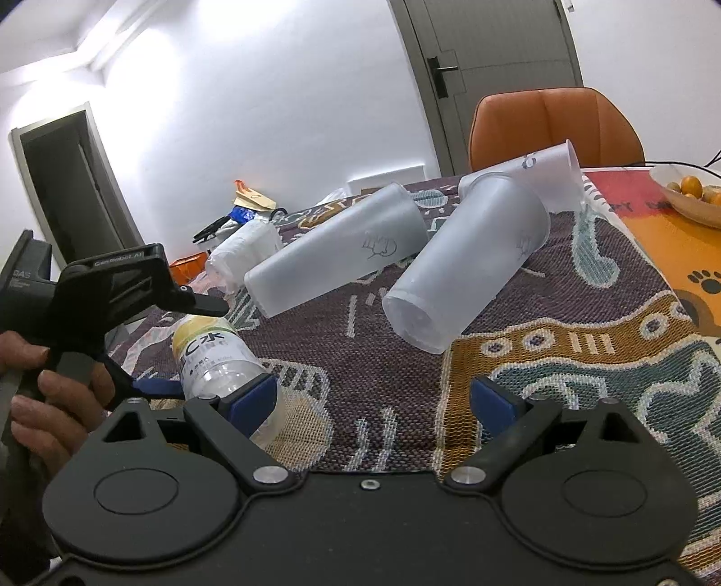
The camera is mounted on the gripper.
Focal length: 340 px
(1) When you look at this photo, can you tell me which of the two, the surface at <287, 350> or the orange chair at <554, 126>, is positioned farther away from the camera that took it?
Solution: That would be the orange chair at <554, 126>.
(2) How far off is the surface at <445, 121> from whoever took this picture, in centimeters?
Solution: I'd estimate 155.8 cm.
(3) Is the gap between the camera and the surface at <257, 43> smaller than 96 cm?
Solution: no
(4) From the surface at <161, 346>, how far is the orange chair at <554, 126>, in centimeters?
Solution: approx 95.3 cm
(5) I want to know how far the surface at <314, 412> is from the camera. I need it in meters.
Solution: 0.214 m from the camera.
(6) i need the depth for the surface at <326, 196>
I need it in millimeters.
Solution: Somewhere near 1968 mm.
